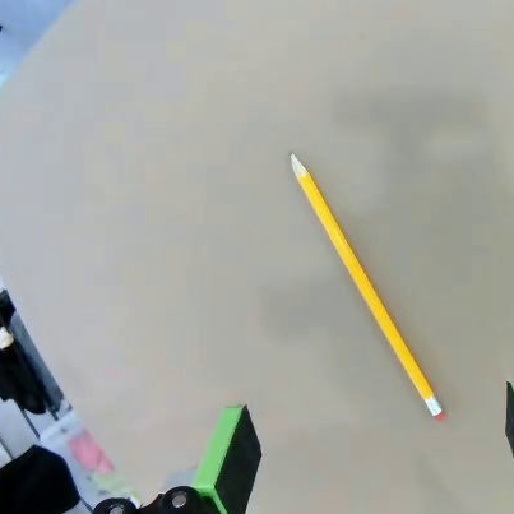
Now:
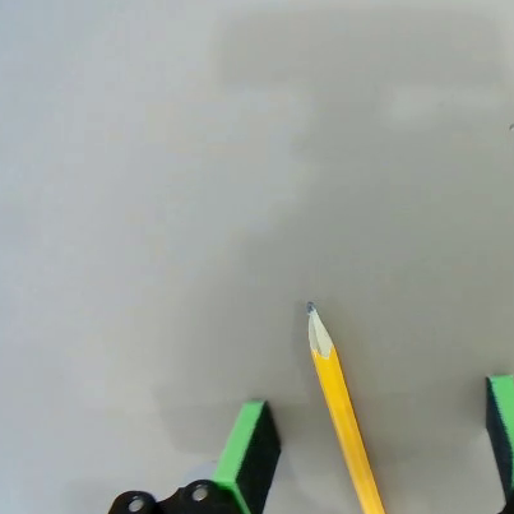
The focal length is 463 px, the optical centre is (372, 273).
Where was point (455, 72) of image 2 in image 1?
[326, 25]
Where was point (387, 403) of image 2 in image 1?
[347, 200]
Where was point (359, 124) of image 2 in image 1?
[291, 63]
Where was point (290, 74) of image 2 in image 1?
[255, 53]
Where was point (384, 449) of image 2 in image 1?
[356, 233]
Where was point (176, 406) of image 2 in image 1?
[236, 243]
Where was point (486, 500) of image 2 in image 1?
[438, 262]
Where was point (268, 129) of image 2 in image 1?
[252, 79]
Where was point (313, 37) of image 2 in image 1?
[261, 34]
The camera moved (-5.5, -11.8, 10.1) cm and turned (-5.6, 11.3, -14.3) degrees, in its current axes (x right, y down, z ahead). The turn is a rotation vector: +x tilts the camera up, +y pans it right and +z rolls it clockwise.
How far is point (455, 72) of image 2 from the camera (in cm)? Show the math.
Match in image 1: (326, 25)
Lens distortion: too large to triangulate
Estimated depth: about 11.7 cm
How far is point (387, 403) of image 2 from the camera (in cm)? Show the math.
Match in image 1: (347, 200)
Lens distortion: small
Corrected for the turn = (347, 200) rotated by (5.6, -11.3, 14.3) degrees = (278, 135)
Shift in y = 135 - 403 = -268 px
Pixels from centre = 135 - 273 = -138 px
Depth = (focal length * move down - pixels from centre * move ahead) / shift = (463 * (-11.8) - (-138) * 10.1) / (-268) = (-5463.4 - (-1393.8)) / (-268) = -4069.6 / (-268) = 15.2 cm
